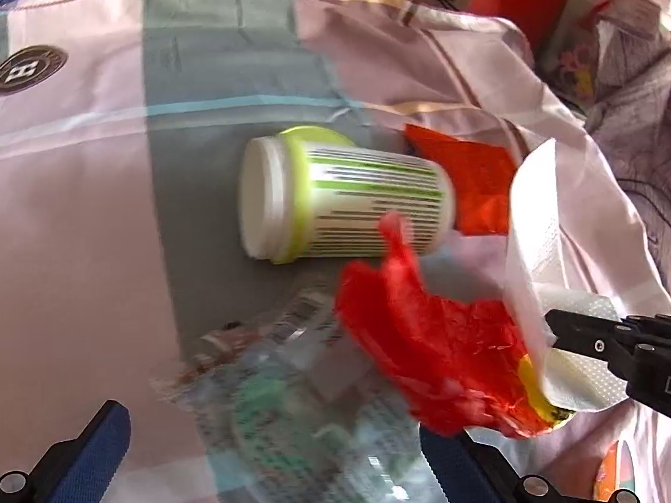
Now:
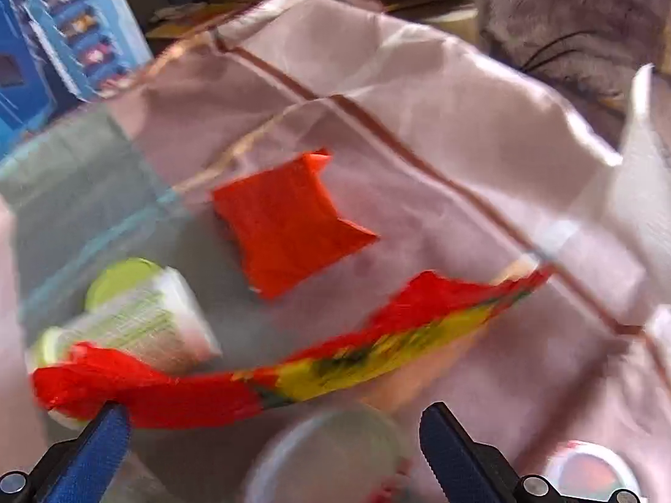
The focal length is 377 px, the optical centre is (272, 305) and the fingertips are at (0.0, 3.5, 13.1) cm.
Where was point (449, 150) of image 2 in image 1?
[566, 207]
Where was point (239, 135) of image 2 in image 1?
[425, 99]
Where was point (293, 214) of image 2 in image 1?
[501, 187]
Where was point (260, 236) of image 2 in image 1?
[472, 184]
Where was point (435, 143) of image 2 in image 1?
[561, 198]
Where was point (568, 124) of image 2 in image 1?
[643, 241]
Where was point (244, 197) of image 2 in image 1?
[453, 150]
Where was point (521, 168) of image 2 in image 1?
[604, 250]
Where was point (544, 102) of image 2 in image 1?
[633, 218]
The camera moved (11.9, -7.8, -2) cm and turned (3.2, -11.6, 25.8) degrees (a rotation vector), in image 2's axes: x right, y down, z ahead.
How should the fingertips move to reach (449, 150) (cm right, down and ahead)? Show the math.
In image 1: (566, 207)
Lens distortion: too large to triangulate
Depth by eye ≈ 22.1 cm
Right of the camera ≈ 12.1 cm
Down from the camera ≈ -10.5 cm
Offset = (right, down, depth) − fingertips = (12.1, -10.5, 22.1) − (0.0, 3.5, 13.1) = (12.1, -14.0, 9.0) cm
Is that point where the fingertips would close? no
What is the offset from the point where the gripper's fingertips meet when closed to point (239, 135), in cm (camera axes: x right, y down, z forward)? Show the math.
In image 1: (425, 99)
Lens distortion: noticeable, but triangulation still works here
Without the rotation = (425, 99) rotated by (-3.2, 11.6, -25.8) degrees = (402, 45)
Disparity in x = 402 − 239 = 163 px
Pixels from centre = 402 − 272 = 130 px
Depth = (focal length × move right − pixels from centre × move ahead) ÷ disparity = (377 × 11.9 − 130 × (-2)) ÷ 163 = (4486.3 − (-260)) ÷ 163 = 4746.3 ÷ 163 = 29.1 cm
Right of the camera ≈ -2.7 cm
Down from the camera ≈ -14.2 cm
Offset = (right, down, depth) − fingertips = (-2.7, -14.2, 29.1) − (0.0, 3.5, 13.1) = (-2.7, -17.7, 16.0) cm
Is that point where the fingertips would close? no
